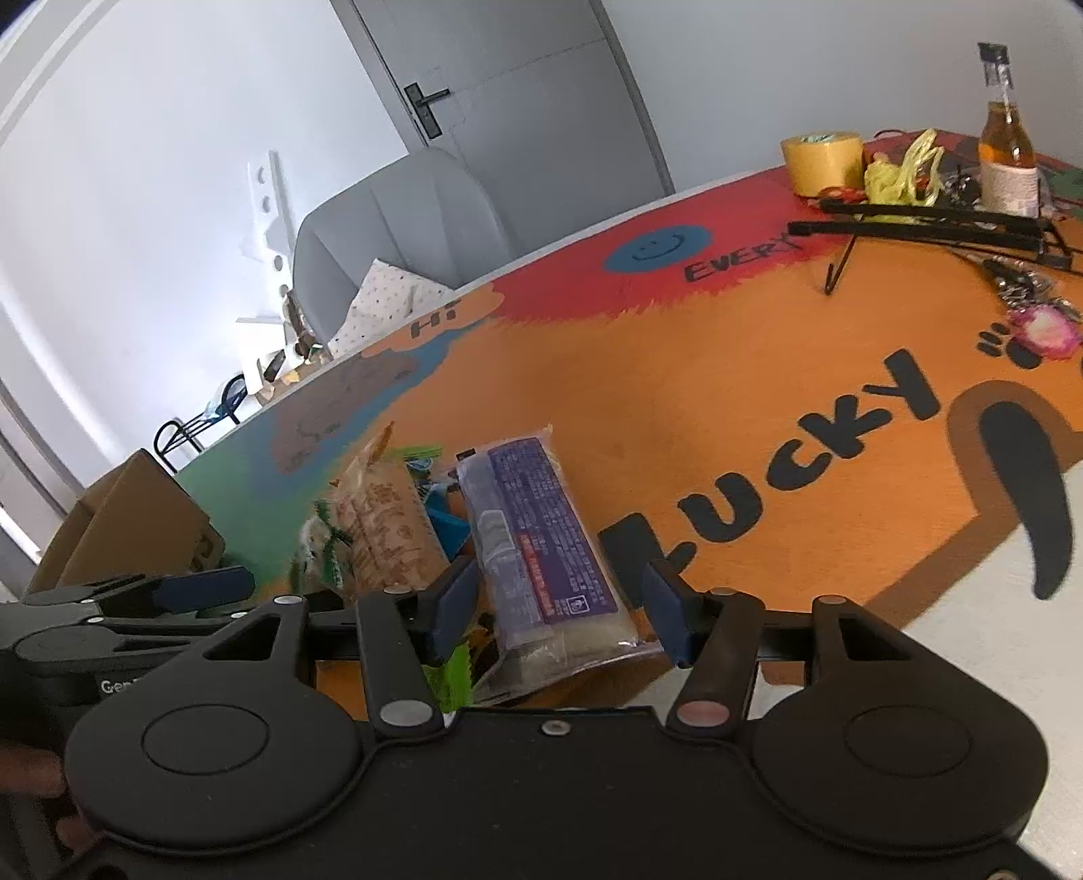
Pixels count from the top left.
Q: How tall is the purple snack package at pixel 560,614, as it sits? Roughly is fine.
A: 3 cm
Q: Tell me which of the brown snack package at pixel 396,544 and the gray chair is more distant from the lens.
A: The gray chair
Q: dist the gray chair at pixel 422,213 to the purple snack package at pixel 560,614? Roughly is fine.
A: 103 cm
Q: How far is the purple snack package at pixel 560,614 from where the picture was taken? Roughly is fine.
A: 15 cm
